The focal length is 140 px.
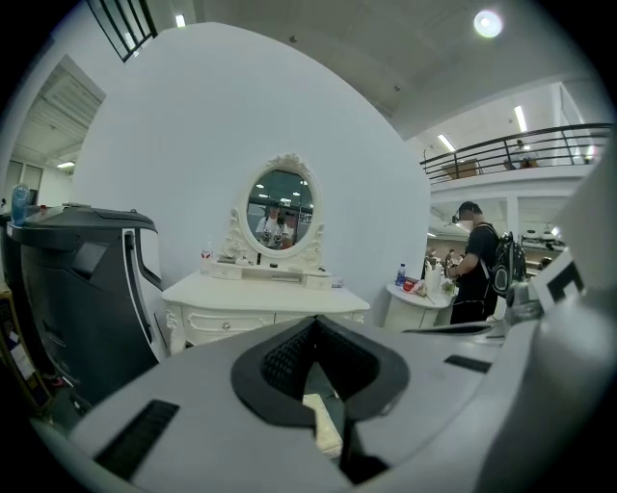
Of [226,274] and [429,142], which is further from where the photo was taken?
[429,142]

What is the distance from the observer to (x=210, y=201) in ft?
2.445

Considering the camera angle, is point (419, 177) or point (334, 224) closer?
point (334, 224)

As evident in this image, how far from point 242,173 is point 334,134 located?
77.8 centimetres

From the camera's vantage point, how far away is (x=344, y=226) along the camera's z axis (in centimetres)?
106.8

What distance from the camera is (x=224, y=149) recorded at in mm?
739

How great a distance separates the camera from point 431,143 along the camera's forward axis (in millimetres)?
3367

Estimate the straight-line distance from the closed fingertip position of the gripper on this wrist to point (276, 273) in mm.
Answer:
802

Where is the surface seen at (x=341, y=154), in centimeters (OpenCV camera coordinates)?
(24.6, -71.9, 102.7)

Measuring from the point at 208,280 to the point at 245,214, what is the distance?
17.22 inches

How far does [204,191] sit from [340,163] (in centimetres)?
96.7

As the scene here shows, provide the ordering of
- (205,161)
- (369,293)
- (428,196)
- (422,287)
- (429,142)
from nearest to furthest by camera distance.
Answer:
(205,161) → (422,287) → (369,293) → (428,196) → (429,142)

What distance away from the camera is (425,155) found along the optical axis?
3.492 m

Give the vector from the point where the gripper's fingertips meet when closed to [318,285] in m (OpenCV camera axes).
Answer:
(0.041, 0.189, 0.745)

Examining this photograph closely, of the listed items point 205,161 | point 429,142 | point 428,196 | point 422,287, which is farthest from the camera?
point 429,142

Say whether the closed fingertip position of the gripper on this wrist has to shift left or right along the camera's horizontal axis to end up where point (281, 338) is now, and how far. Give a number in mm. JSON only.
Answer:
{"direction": "left", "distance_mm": 25}

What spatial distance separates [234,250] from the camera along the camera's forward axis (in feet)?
2.700

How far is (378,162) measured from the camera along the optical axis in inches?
45.75

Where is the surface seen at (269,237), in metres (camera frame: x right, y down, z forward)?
(-0.273, -0.053, 0.944)

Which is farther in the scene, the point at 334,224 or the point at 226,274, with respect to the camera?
the point at 334,224

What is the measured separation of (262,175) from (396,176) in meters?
1.256

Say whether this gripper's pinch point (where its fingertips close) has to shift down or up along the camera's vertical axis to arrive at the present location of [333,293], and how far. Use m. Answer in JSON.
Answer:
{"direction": "down", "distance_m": 0.230}

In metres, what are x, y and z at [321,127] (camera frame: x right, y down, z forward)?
(0.085, -0.920, 0.950)

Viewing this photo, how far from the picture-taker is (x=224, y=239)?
0.792m

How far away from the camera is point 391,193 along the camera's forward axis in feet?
4.041

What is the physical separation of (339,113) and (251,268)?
4.688 ft

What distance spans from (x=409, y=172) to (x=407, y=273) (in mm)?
1110
